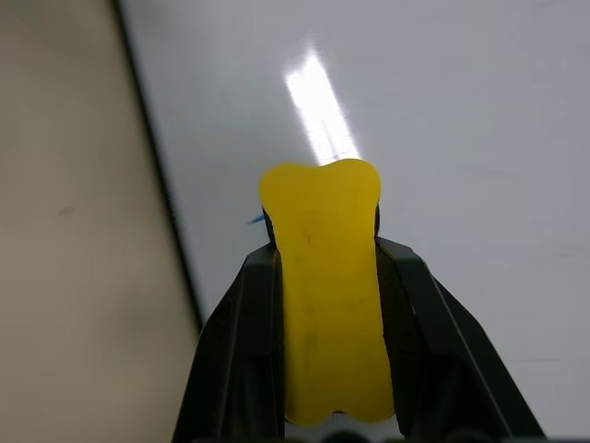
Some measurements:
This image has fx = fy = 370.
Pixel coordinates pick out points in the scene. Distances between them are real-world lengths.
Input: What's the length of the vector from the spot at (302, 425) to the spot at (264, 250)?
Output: 0.040 m
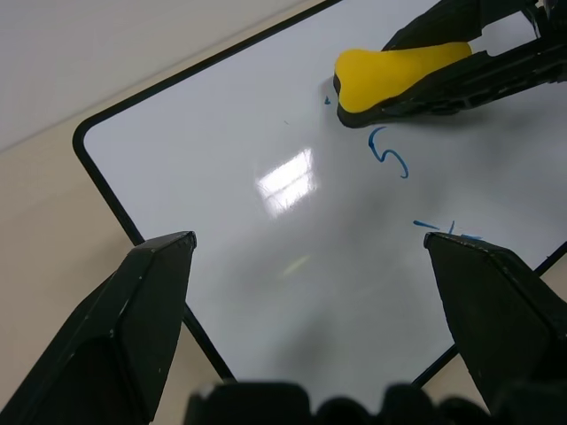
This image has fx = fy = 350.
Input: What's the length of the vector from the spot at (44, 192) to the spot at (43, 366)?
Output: 0.154 m
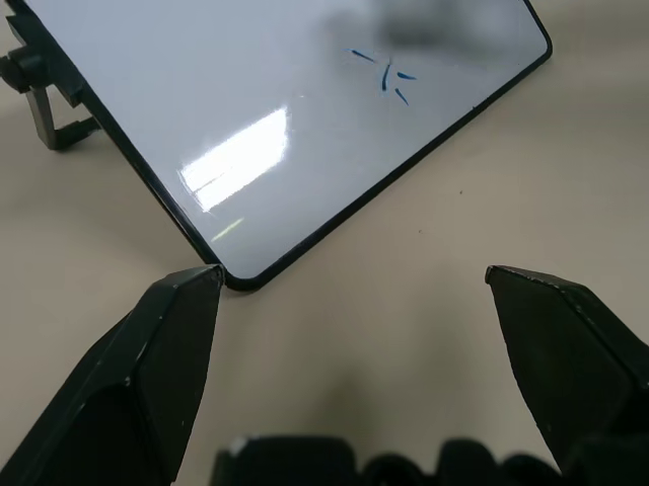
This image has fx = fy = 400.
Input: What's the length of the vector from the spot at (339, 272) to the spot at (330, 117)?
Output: 0.075 m
